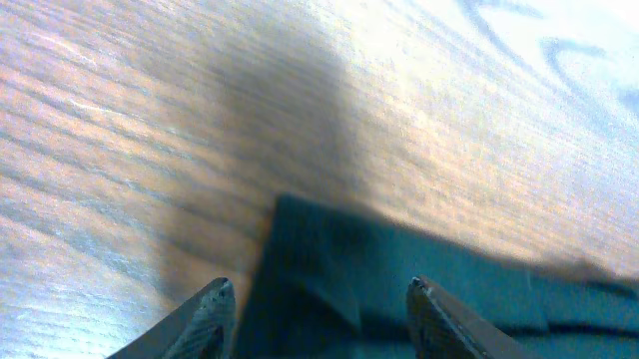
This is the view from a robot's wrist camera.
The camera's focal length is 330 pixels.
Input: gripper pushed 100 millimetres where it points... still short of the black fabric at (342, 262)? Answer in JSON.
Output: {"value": false}
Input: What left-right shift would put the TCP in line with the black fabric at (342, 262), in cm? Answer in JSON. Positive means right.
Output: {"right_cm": 1.1}
